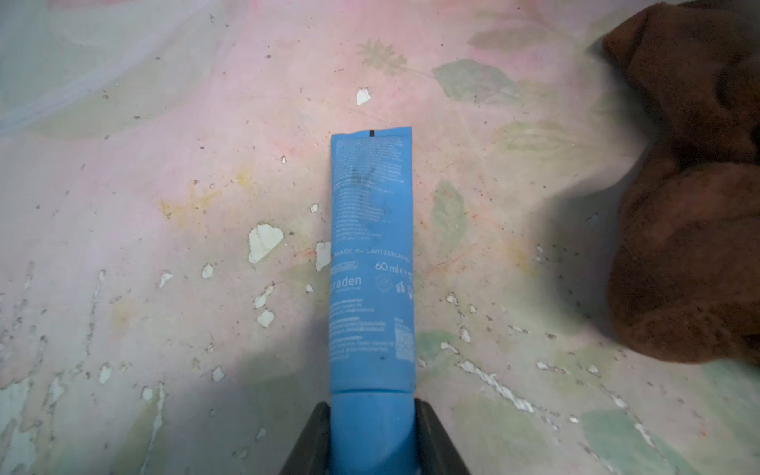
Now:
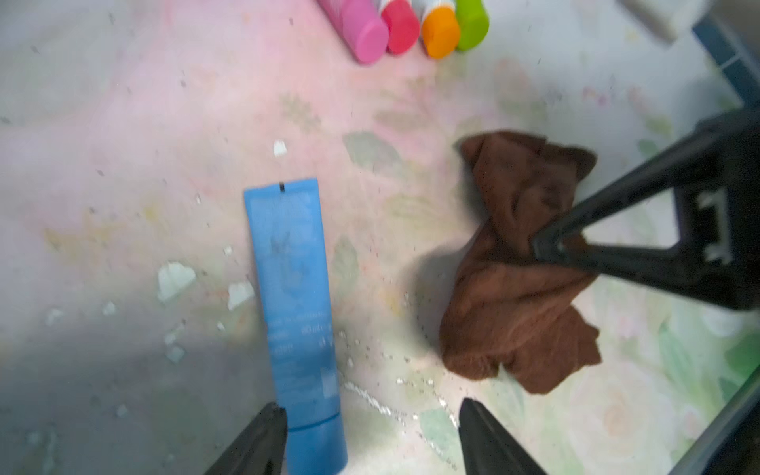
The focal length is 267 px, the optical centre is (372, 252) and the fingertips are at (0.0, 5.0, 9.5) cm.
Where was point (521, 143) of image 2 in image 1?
[717, 7]
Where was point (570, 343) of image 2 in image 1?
out of view
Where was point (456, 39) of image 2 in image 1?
out of view
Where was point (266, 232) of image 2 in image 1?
[348, 165]
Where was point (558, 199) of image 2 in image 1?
out of view
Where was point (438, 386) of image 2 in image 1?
[609, 378]
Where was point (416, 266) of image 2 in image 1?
[550, 209]
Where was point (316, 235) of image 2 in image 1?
[405, 176]
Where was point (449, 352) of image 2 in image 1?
[642, 305]
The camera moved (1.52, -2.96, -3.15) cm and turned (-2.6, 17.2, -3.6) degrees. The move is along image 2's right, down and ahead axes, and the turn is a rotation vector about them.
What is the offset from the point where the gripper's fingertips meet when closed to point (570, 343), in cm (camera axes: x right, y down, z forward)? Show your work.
In image 1: out of view, so can't triangulate
Depth by eye ≈ 16.2 cm
Right of the camera ≈ 12.1 cm
Down from the camera ≈ 5.2 cm
Offset = (right, down, depth) - fingertips = (12.1, 5.2, 16.2) - (0.0, 5.0, 9.5) = (12.1, 0.2, 6.7) cm
Between the fingers? no
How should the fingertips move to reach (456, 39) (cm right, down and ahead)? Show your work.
In image 1: out of view, so can't triangulate
Depth by eye ≈ 21.4 cm
Right of the camera ≈ 6.8 cm
Down from the camera ≈ -16.0 cm
Offset = (right, down, depth) - fingertips = (6.8, -16.0, 21.4) - (0.0, 5.0, 9.5) = (6.8, -21.0, 11.9) cm
Between the fingers? no
